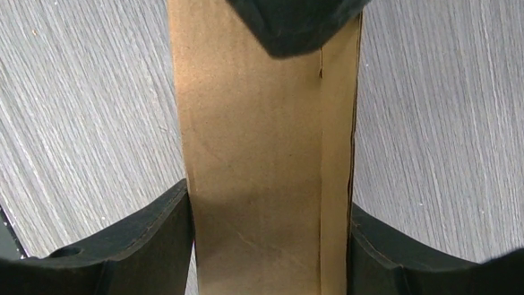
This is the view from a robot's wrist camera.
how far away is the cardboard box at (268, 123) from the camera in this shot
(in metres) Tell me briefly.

Maybe 0.115 m.

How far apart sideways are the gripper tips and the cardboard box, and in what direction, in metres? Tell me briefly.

0.004 m right, approximately.

